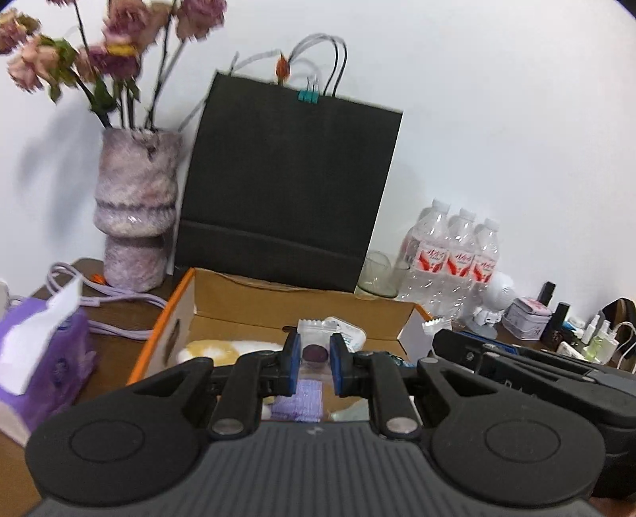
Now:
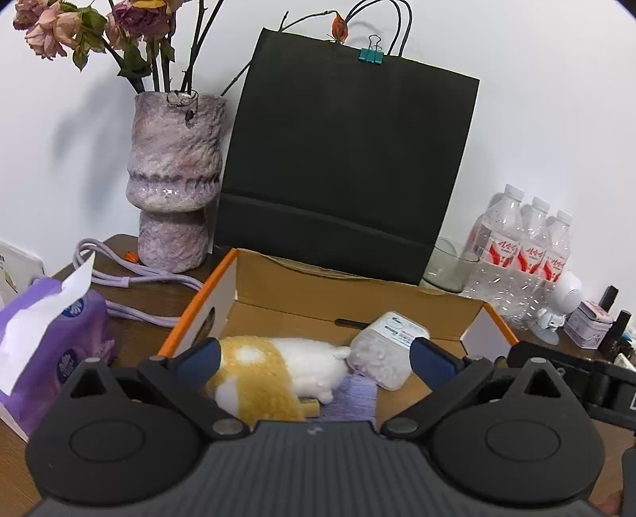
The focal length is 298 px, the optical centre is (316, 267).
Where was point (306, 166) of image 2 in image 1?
[252, 195]
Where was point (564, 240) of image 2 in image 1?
[492, 245]
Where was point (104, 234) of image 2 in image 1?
[70, 258]
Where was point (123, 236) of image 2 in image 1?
[88, 259]
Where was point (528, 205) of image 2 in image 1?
[456, 216]
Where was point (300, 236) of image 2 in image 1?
[248, 255]
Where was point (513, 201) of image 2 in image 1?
[440, 213]
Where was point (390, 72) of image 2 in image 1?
[325, 110]
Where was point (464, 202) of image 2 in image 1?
[394, 218]
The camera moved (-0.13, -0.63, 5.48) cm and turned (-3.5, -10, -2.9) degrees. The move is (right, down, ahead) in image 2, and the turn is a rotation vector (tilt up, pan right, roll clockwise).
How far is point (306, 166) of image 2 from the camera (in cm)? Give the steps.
Same point in image 1: (252, 195)
Lens distortion: small
With the camera's turn undone = (252, 195) rotated by (3.5, 10, 2.9) degrees = (308, 175)
Parallax in y = 175 − 166 = 9 px, too small to triangulate
Estimated depth ≈ 30.7 cm
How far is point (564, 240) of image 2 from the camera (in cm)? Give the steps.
Same point in image 1: (492, 245)
Lens distortion: too large to triangulate
Estimated depth ≈ 37.2 cm
